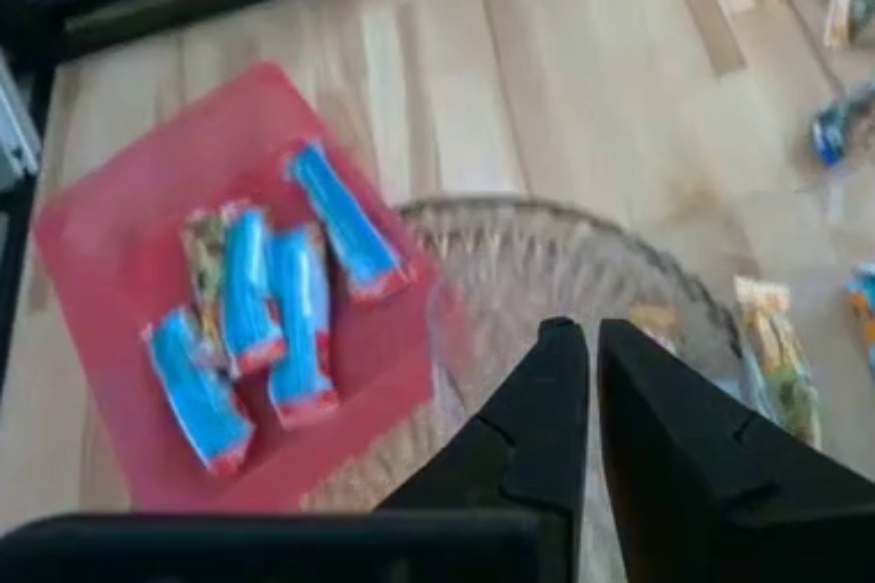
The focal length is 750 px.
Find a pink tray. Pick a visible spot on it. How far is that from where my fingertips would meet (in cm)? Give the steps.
Where the fingertips would meet: at (605, 359), depth ≈ 10.9 cm
Pink tray: at (203, 164), depth ≈ 51.8 cm
Ahead = object depth − fingertip depth = 51.8 − 10.9 = 40.9 cm
Right of the fingertips ≈ -24.0 cm
Down from the fingertips ≈ -6.6 cm
Straight-line distance = √(ahead² + right² + down²) = √(40.9² + (-24.0)² + (-6.6)²) = 47.9 cm
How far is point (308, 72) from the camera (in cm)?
58.0
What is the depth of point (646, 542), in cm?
8.1
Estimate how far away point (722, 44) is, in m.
0.520
